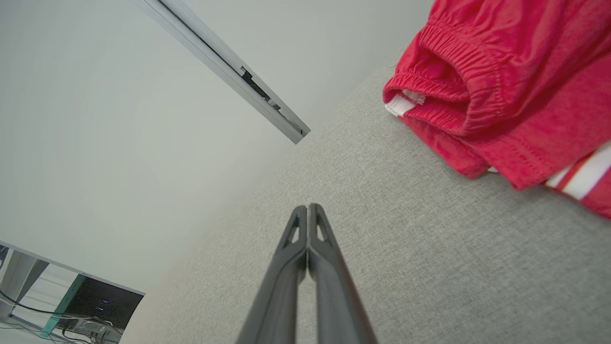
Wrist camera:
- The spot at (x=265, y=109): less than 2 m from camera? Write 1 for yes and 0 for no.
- 1
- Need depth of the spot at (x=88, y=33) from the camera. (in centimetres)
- About 49.7 cm.
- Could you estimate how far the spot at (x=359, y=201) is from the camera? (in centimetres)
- Close to 21.5 cm.
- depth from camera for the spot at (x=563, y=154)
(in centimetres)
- Somewhere near 11.1 cm.
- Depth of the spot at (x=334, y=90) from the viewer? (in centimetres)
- It's 66.5 cm away.
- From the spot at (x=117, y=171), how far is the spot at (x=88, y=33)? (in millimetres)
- Roughly 365 mm in a straight line.
